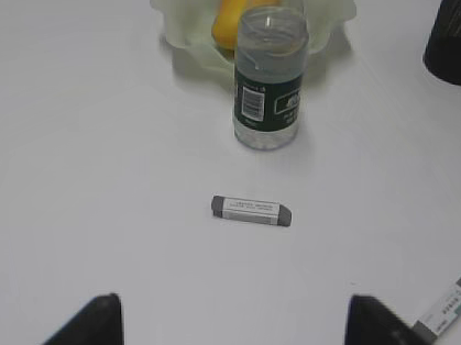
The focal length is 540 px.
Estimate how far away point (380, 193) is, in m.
0.46
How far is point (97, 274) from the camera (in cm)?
40.6
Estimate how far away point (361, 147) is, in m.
0.49
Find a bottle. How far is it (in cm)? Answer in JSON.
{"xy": [272, 32], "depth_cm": 41.0}
